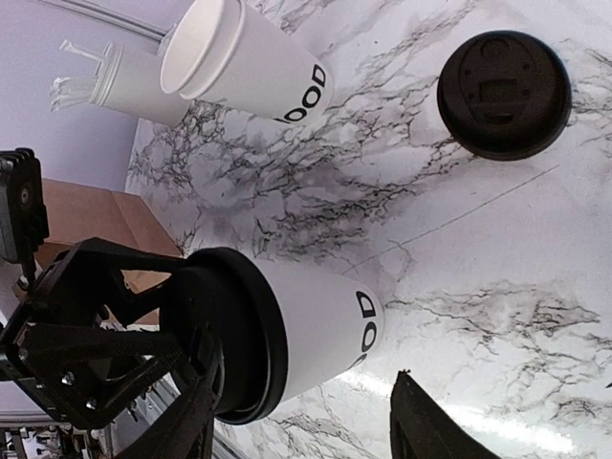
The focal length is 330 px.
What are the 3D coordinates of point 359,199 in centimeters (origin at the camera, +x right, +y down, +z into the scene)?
(4.5, -2.0, 23.9)

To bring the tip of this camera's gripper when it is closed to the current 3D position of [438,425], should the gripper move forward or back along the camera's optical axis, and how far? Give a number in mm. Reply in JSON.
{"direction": "back", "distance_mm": 30}

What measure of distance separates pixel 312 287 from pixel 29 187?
15.4 cm

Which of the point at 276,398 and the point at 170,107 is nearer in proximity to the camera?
the point at 276,398

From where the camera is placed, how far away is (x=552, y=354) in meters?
0.13

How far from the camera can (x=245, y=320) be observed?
12.7cm

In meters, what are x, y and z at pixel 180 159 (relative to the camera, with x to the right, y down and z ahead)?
(-0.179, -0.102, 0.472)

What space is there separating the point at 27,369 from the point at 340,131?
26.7 cm

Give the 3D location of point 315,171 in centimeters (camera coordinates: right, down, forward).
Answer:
(1.4, -4.6, 27.3)

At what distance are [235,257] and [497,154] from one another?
0.15 metres

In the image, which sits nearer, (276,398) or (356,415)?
(276,398)

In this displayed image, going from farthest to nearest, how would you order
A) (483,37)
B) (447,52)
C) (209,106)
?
(209,106) → (447,52) → (483,37)

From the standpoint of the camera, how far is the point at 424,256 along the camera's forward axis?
0.20 metres

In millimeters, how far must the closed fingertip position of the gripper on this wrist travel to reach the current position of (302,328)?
44

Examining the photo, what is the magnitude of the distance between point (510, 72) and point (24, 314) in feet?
1.00

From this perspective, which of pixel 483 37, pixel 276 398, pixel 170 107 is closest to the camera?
pixel 276 398

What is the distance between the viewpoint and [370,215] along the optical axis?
0.23 meters

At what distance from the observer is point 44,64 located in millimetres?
557

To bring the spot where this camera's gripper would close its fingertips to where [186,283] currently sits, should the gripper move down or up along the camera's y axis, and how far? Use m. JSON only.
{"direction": "up", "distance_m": 0.026}

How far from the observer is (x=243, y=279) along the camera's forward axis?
0.13 metres

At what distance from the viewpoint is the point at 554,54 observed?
0.436ft

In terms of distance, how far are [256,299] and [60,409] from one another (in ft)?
0.41

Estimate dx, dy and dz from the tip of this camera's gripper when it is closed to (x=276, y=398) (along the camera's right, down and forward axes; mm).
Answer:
(-10, 21, 33)

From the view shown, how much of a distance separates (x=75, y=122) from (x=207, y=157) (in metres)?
0.49

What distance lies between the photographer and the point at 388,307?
0.689 feet

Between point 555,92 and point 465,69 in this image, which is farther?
point 465,69

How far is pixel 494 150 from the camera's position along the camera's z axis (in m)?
0.16
